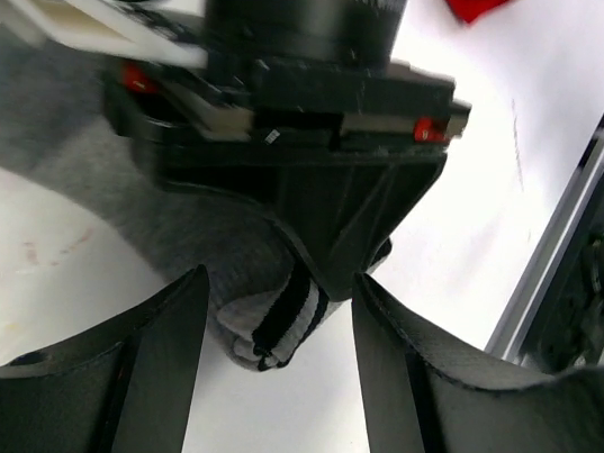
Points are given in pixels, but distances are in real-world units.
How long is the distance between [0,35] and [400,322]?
0.562ft

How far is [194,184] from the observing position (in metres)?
0.103

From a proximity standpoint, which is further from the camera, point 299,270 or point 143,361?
point 299,270

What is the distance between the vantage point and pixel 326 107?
4.12 inches

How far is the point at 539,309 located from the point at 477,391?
0.303 m

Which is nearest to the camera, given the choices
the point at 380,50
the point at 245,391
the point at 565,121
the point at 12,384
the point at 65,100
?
the point at 12,384

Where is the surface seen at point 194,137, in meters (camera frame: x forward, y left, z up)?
(0.096, 0.024, 0.020)

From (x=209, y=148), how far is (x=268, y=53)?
0.025 metres

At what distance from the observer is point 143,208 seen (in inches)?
7.07

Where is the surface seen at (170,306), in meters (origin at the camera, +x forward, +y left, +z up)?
(0.107, 0.032, -0.020)

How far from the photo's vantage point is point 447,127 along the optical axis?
0.134 m

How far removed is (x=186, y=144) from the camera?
0.316 feet

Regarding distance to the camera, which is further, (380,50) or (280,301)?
(280,301)

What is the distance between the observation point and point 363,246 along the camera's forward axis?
15.8cm

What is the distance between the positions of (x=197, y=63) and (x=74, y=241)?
106mm

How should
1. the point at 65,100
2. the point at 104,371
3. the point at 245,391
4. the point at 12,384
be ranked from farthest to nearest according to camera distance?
the point at 245,391 > the point at 65,100 > the point at 104,371 > the point at 12,384

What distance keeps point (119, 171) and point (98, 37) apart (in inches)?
3.57

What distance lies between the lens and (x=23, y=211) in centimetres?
15.8

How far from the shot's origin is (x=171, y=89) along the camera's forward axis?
0.102 meters

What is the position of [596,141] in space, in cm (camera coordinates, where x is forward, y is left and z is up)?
(37.2, -25.0, 7.2)

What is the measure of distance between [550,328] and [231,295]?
229mm

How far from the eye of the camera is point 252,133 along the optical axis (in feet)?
0.335
